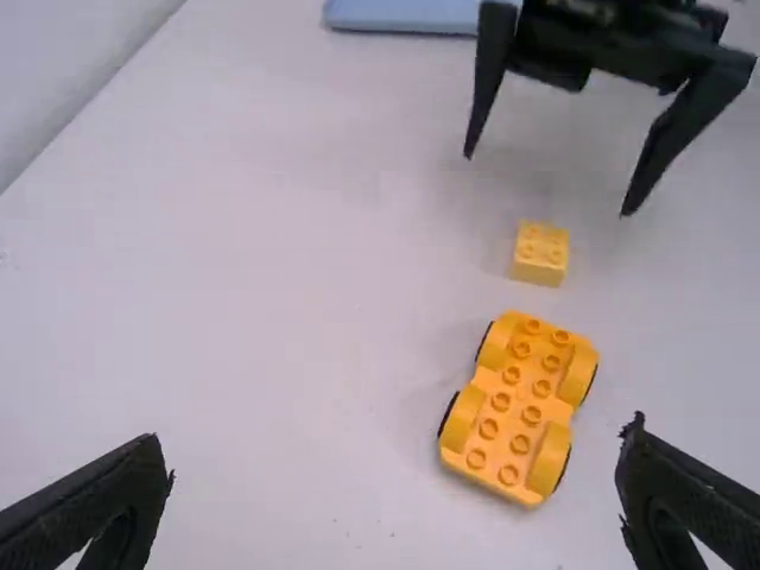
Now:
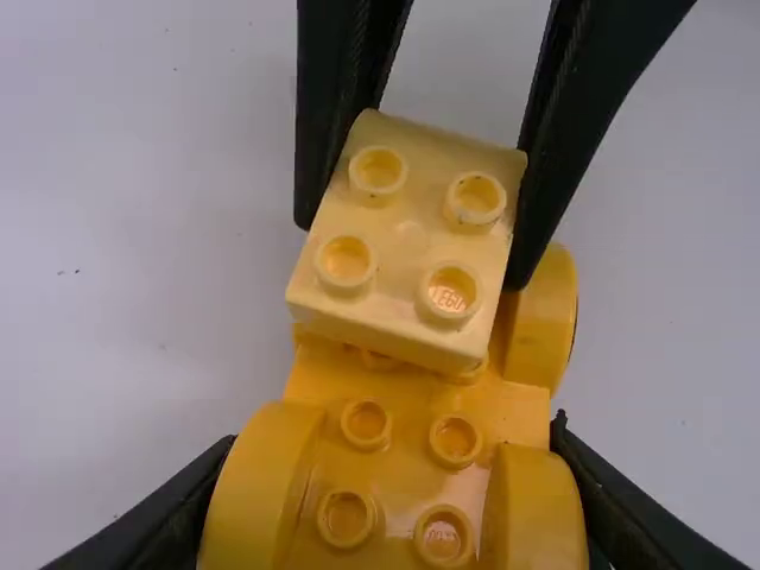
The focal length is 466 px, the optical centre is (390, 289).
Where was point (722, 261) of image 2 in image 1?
[648, 279]
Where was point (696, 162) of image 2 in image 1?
[643, 227]
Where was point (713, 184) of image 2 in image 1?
[651, 239]
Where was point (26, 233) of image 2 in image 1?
[331, 276]
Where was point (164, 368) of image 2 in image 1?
[397, 328]
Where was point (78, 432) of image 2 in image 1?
[371, 349]
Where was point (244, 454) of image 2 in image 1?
moved
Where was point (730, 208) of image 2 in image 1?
[658, 252]
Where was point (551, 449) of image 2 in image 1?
on the gripper
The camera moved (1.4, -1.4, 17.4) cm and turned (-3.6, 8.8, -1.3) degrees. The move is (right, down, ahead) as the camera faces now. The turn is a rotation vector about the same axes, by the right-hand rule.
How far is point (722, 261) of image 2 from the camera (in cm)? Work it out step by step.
In image 1: (648, 279)
Lens distortion: small
Corrected for the turn = (648, 279) rotated by (3.6, -8.8, 1.3) degrees = (562, 256)
Disparity in x = 562 − 722 = -160 px
Pixels from centre = 562 − 390 = 172 px
Depth = (focal length × move right − pixels from centre × move ahead) / disparity = (466 × 1.4 − 172 × 17.4) / (-160) = (652.4 − 2992.8) / (-160) = -2340.4 / (-160) = 14.6 cm
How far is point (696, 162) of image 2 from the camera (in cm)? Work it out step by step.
In image 1: (643, 227)
Lens distortion: small
Corrected for the turn = (643, 227) rotated by (3.6, -8.8, 1.3) degrees = (560, 207)
Disparity in x = 560 − 696 = -136 px
Pixels from centre = 560 − 390 = 170 px
Depth = (focal length × move right − pixels from centre × move ahead) / disparity = (466 × 1.4 − 170 × 17.4) / (-136) = (652.4 − 2958) / (-136) = -2305.6 / (-136) = 17.0 cm
